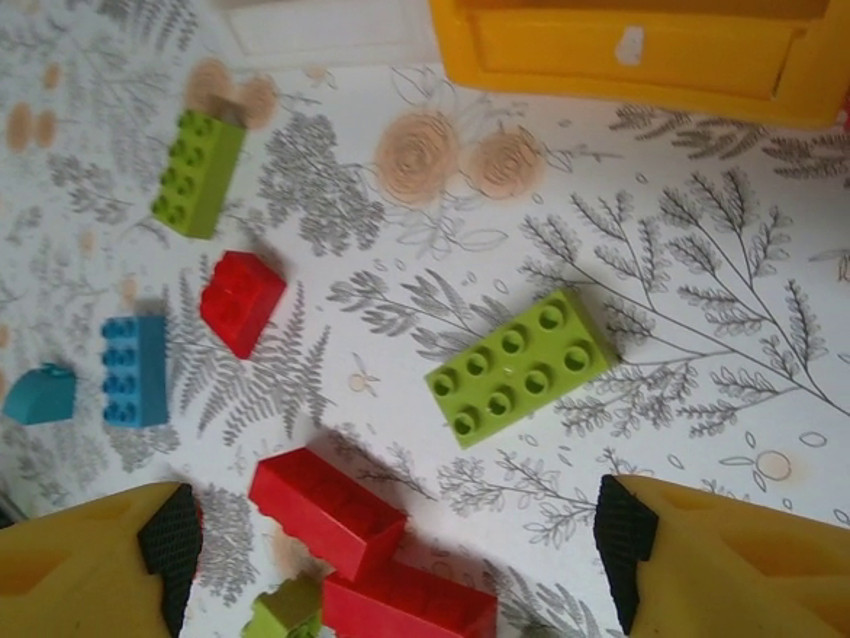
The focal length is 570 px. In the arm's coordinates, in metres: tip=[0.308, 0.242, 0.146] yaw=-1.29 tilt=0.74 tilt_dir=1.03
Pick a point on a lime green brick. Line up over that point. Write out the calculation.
Lime green brick: pixel (549, 351)
Going straight down, the gripper lands at: (586, 409)
Gap right in the picture: about -0.007 m
Gap up in the picture: about 0.022 m
Picture right, in the arm's axes = (cos(yaw), sin(yaw)) = (cos(-1.29), sin(-1.29)) = (0.277, -0.961)
Picture up, in the arm's axes = (-sin(yaw), cos(yaw)) = (0.961, 0.277)
Move = gap right * picture right + gap up * picture up = -0.007 * (0.277, -0.961) + 0.022 * (0.961, 0.277) = (0.019, 0.013) m
Target = tip + move = (0.308, 0.242) + (0.019, 0.013) = (0.327, 0.255) m
Distance to move = sqrt(0.019^2 + 0.013^2) = 0.023 m
Already lined up (within 0.02 m)? 0.023 >= 0.02, so no
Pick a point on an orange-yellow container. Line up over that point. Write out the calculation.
Orange-yellow container: pixel (728, 29)
Going straight down, the gripper lands at: (586, 409)
Gap right in the picture: about 0.052 m
Gap up in the picture: about 0.107 m
Picture right, in the arm's axes = (cos(yaw), sin(yaw)) = (cos(-1.29), sin(-1.29)) = (0.277, -0.961)
Picture up, in the arm's axes = (-sin(yaw), cos(yaw)) = (0.961, 0.277)
Move = gap right * picture right + gap up * picture up = 0.052 * (0.277, -0.961) + 0.107 * (0.961, 0.277) = (0.117, -0.020) m
Target = tip + move = (0.308, 0.242) + (0.117, -0.020) = (0.425, 0.222) m
Distance to move = sqrt(0.117^2 + (-0.020)^2) = 0.119 m
Already lined up (within 0.02 m)? 0.119 >= 0.02, so no
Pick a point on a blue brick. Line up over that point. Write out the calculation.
Blue brick: pixel (135, 340)
Going straight down, the gripper lands at: (586, 409)
Gap right in the picture: about -0.242 m
Gap up in the picture: about 0.028 m
Picture right, in the arm's axes = (cos(yaw), sin(yaw)) = (cos(-1.29), sin(-1.29)) = (0.277, -0.961)
Picture up, in the arm's axes = (-sin(yaw), cos(yaw)) = (0.961, 0.277)
Move = gap right * picture right + gap up * picture up = -0.242 * (0.277, -0.961) + 0.028 * (0.961, 0.277) = (-0.040, 0.240) m
Target = tip + move = (0.308, 0.242) + (-0.040, 0.240) = (0.268, 0.482) m
Distance to move = sqrt((-0.040)^2 + 0.240^2) = 0.243 m
Already lined up (within 0.02 m)? 0.243 >= 0.02, so no
